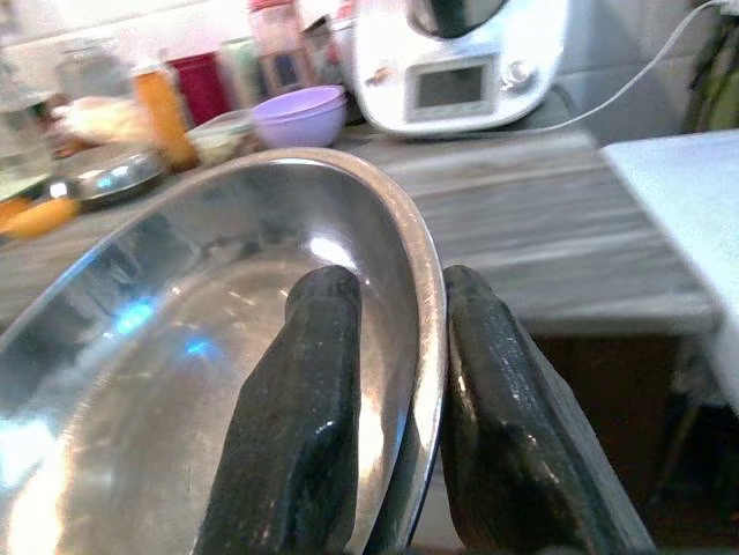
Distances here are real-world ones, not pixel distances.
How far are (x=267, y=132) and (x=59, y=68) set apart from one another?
59.9 centimetres

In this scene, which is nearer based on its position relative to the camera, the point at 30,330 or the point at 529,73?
the point at 30,330

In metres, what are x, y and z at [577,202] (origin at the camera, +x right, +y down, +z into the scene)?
(0.175, -0.060, 0.397)

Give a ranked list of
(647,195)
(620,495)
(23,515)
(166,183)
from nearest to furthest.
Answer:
(620,495), (23,515), (647,195), (166,183)

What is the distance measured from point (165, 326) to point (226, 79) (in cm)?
86.4

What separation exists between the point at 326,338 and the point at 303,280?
0.066ft

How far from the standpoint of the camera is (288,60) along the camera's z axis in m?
0.733

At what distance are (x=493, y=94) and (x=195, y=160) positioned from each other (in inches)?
18.25

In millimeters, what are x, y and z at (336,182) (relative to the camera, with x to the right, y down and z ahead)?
(-9, -25, 130)

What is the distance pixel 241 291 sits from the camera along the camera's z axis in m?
0.169

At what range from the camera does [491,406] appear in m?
0.061

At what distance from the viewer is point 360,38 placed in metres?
0.656

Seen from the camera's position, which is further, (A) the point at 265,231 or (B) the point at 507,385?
(A) the point at 265,231

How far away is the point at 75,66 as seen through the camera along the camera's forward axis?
93.9 centimetres

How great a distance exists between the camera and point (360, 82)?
646 mm

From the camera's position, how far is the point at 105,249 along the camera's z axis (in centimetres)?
17.0

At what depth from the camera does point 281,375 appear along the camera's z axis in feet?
0.211

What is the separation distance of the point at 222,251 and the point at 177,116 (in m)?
0.642

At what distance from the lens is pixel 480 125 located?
0.573 meters

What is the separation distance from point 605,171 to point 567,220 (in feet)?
0.365

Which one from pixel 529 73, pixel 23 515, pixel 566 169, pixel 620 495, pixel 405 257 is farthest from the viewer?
pixel 529 73

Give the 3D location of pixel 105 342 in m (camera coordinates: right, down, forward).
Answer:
(-0.098, 0.026, 0.175)

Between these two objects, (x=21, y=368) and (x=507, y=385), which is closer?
(x=507, y=385)
